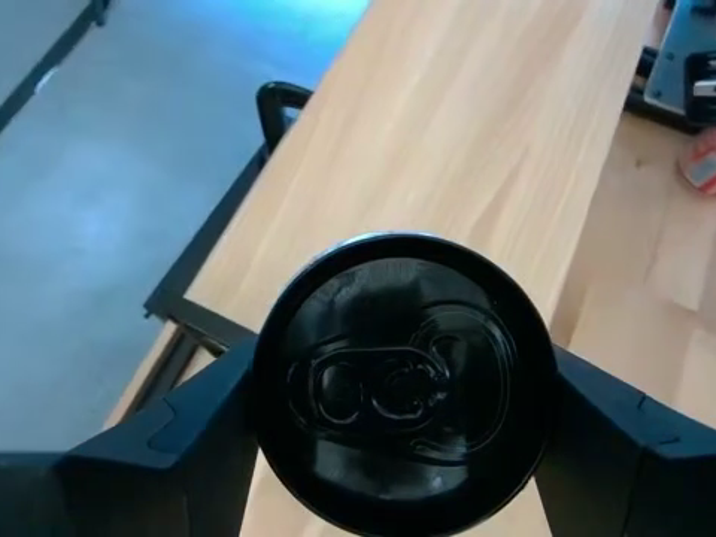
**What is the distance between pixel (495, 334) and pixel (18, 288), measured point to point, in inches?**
61.3 inches.

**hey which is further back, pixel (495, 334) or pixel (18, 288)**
Pixel (18, 288).

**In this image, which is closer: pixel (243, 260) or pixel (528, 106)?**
Pixel (243, 260).

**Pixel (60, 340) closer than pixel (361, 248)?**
No.

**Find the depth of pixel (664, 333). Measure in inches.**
17.1 inches.

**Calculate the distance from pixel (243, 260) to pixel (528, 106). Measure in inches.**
8.5 inches.

